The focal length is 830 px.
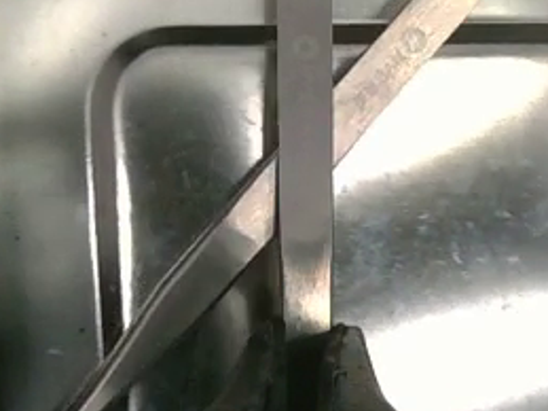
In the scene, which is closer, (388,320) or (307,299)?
(307,299)

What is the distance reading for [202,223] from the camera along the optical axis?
0.534 feet

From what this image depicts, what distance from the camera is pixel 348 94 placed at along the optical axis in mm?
159

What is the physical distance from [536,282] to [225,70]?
0.078 metres

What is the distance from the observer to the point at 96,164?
6.28 inches

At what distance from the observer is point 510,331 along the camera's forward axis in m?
0.171

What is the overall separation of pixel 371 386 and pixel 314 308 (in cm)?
3.2

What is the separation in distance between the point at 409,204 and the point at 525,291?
0.104ft

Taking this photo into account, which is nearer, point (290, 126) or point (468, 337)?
point (290, 126)

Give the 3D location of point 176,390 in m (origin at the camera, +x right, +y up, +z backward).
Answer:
(-0.019, -0.036, -0.164)

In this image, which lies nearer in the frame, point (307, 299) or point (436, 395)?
point (307, 299)

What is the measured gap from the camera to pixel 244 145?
163 mm

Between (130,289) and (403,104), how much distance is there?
65mm

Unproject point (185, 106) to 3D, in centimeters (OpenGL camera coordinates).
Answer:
(-1.7, 1.9, -16.1)

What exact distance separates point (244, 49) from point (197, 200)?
0.100 ft

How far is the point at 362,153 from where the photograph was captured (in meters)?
0.165

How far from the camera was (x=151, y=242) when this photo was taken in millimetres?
162

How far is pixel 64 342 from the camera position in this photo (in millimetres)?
160

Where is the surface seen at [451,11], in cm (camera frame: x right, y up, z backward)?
(3.5, 3.8, -16.1)

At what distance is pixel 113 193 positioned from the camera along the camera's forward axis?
0.160 metres
